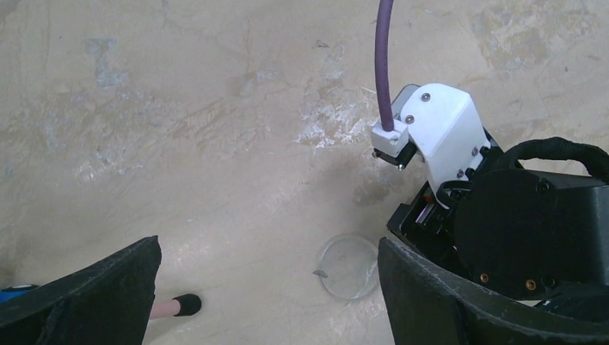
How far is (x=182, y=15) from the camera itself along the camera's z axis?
1.267 feet

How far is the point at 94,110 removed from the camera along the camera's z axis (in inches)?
14.31

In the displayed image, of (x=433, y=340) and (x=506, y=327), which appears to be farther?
(x=433, y=340)

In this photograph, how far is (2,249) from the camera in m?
0.337

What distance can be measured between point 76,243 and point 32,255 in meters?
0.043

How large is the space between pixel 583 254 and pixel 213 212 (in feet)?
0.977

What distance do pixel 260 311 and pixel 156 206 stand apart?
14.4 centimetres

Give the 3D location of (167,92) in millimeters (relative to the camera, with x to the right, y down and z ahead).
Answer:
(-141, -82, 374)

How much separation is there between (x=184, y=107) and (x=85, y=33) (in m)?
0.129

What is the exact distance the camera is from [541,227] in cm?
14.3

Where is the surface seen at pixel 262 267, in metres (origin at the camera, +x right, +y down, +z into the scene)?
(-0.042, 0.094, 0.360)

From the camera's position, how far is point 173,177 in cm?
36.3

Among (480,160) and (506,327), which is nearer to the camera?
(506,327)

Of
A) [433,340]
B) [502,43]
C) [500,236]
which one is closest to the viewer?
[433,340]

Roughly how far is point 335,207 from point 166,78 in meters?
0.218

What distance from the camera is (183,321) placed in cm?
34.5

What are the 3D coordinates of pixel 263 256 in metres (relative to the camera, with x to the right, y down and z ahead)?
(-0.041, 0.083, 0.361)

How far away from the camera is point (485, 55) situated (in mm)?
414

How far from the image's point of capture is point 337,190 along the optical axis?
0.378 meters

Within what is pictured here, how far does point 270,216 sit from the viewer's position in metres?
0.367

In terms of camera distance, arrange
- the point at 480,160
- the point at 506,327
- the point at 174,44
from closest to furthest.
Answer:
the point at 506,327 → the point at 480,160 → the point at 174,44

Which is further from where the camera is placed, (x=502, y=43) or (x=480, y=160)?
(x=502, y=43)

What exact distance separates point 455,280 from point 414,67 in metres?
0.344
